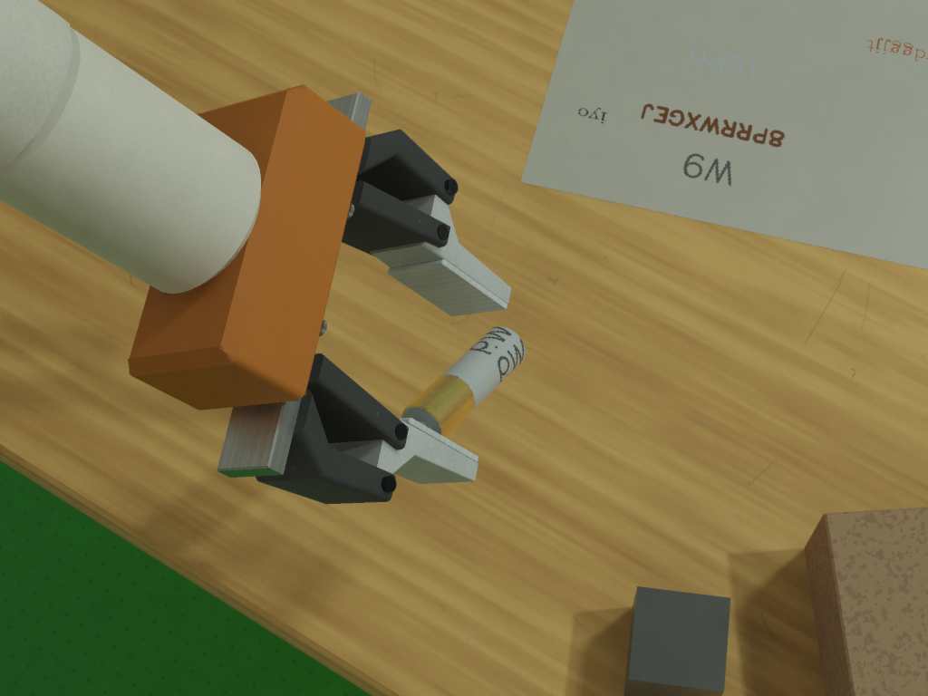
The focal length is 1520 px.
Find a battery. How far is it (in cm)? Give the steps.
Position in the image: (468, 381)
Endpoints: (450, 367), (482, 400)
Apparent size = sqrt((482 - 450)**2 + (400 - 367)**2) = 46 px
Real size ~ 1.4 cm
Distance from the camera = focal length * real size / apparent size = 1520 * 1.4 / 46 = 46.3 cm
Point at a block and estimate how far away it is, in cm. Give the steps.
Position in the image: (677, 643)
Endpoints: (629, 640), (726, 650)
Apparent size = sqrt((726 - 629)**2 + (650 - 640)**2) = 98 px
Real size ~ 3.2 cm
Distance from the camera = focal length * real size / apparent size = 1520 * 3.2 / 98 = 49.6 cm
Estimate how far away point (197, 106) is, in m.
0.62
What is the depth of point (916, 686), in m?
0.48
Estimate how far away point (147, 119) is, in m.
0.35
